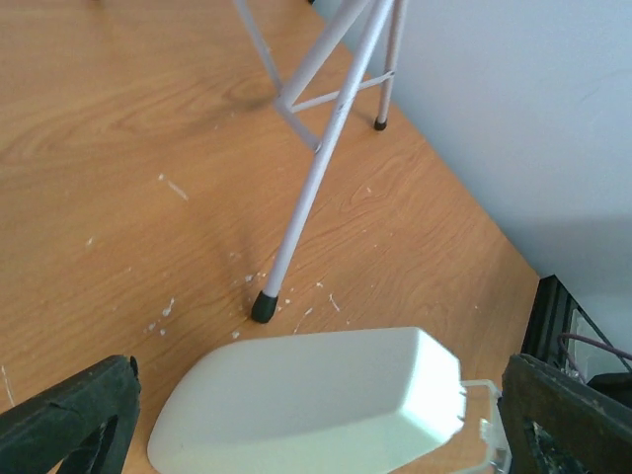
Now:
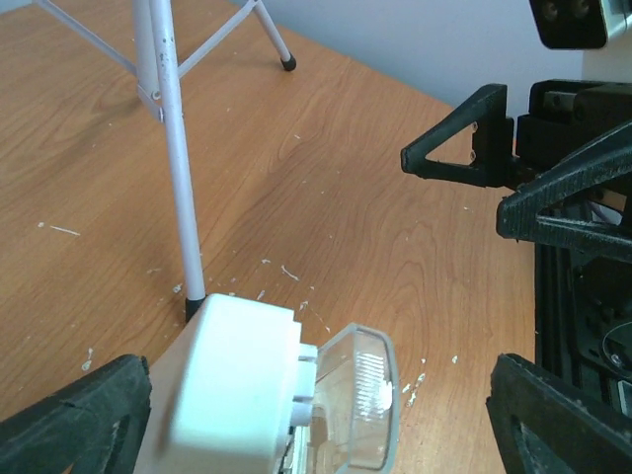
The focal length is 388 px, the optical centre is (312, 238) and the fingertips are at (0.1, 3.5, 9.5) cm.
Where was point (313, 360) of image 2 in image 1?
[465, 395]
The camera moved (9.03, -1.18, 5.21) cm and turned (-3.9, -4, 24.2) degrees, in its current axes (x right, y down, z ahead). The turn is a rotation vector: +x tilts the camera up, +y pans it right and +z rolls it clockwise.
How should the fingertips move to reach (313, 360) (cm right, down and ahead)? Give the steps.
Match in image 1: (465, 395)
Lens distortion: small
Without the rotation = (465, 395) rotated by (3.9, 4, -24.2) degrees = (540, 288)
Shift in x = 540 − 313 = 227 px
Pixels from centre = 540 − 312 = 228 px
Depth = (focal length × move right − pixels from centre × move ahead) / shift = (388 × 9.03 − 228 × 5.21) / 227 = (3503.64 − 1187.88) / 227 = 2315.76 / 227 = 10.2 cm
Right of the camera = (x − centre x) × depth / focal length = (313 − 312) × 10.2 / 388 = 0.0 cm
Down from the camera = (y − centre y) × depth / focal length = (360 − 238) × 10.2 / 388 = 3.2 cm
Offset = (right, down, depth) − fingertips = (0.0, 3.2, 10.2) − (0.1, 3.5, 9.5) = (-0.1, -0.3, 0.7) cm
Between the fingers? maybe
